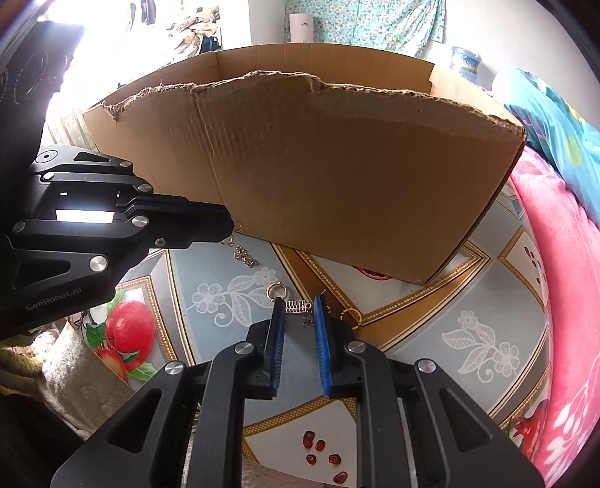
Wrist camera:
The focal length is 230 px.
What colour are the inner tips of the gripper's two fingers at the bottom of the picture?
The inner tips of the gripper's fingers are blue.

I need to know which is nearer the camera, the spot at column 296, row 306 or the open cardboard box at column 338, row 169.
the open cardboard box

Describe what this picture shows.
A black two-fingered gripper reaches toward small metallic jewellery-like pieces on a patterned table covering, with a cardboard box behind them, another black gripper or arm at the left, and pink and blue fabric at the right.

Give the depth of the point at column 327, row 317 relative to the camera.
roughly 9.9 cm

